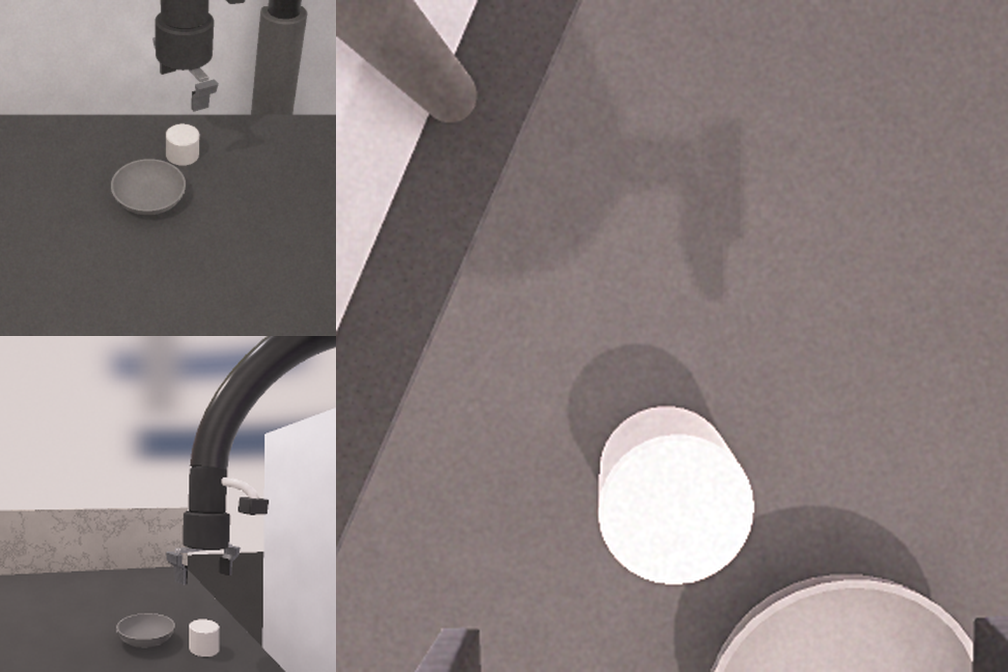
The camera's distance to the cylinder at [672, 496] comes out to 19.9 centimetres.
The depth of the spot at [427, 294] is 102.9 centimetres.
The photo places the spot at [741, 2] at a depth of 22.3 centimetres.
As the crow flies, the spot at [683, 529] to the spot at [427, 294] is 93.6 centimetres.
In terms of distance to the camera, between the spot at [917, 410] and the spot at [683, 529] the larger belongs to the spot at [917, 410].
